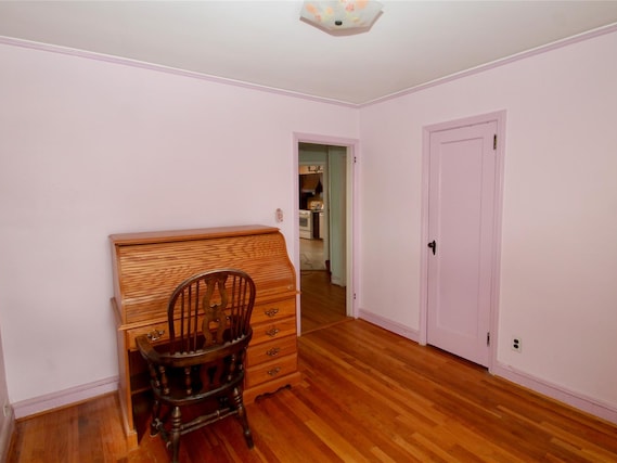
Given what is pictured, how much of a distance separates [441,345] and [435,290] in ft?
1.64

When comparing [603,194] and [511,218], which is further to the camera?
[511,218]

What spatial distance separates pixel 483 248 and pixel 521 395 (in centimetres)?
107

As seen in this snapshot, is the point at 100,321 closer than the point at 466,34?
No

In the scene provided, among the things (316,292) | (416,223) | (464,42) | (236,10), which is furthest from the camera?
(316,292)

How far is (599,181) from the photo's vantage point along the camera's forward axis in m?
2.07

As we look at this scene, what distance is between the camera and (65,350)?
2.43 metres

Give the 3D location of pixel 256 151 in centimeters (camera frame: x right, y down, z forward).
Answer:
(-46, -71, 312)

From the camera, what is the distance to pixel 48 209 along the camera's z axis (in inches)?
90.8

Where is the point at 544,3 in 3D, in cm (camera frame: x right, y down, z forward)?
(120, -116, 173)

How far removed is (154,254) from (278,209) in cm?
135

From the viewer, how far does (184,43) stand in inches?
88.2

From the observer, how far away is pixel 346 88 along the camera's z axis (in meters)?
3.14

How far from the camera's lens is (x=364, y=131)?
3.74 m

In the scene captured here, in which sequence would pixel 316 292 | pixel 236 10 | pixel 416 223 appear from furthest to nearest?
1. pixel 316 292
2. pixel 416 223
3. pixel 236 10

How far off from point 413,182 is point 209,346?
7.51 ft

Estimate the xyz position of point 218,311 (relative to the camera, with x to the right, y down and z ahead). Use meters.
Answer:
(-0.46, 0.41, 1.81)

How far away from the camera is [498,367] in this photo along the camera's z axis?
105 inches

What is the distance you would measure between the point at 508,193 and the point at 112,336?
10.1 ft

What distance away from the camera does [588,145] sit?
82.7 inches

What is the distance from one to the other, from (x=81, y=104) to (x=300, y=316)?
277 centimetres

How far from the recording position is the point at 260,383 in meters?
2.45

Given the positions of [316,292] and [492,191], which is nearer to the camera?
[492,191]
